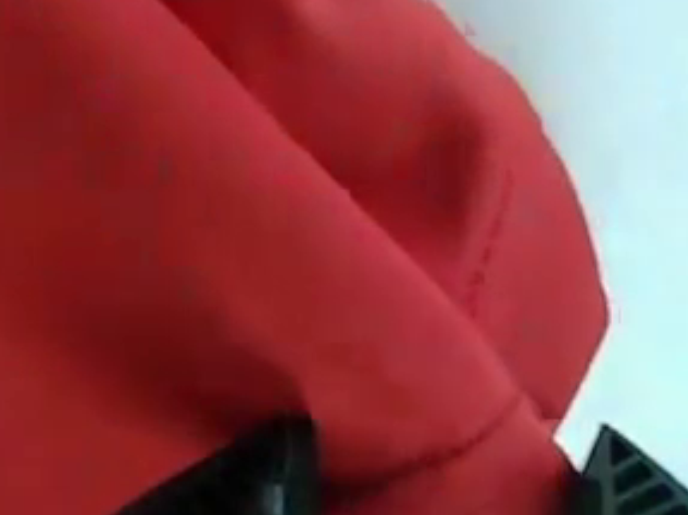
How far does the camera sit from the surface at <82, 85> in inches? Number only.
4.6
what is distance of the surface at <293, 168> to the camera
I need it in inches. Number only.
4.6
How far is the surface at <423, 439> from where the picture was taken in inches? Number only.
4.7
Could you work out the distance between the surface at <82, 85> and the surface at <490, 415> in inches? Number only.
2.2
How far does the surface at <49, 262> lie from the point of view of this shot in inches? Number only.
5.0
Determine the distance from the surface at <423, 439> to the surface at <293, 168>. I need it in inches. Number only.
1.3
